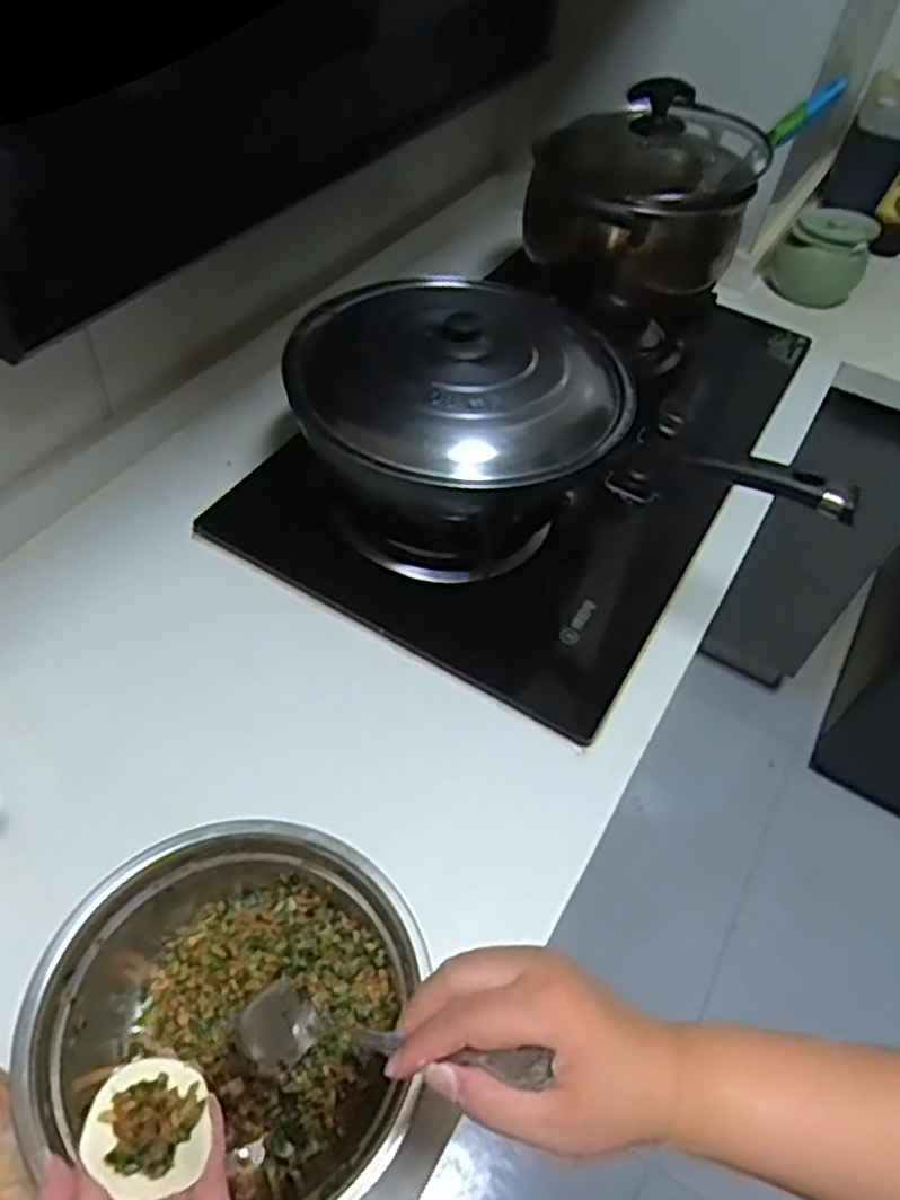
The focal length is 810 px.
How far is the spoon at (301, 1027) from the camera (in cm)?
36.9
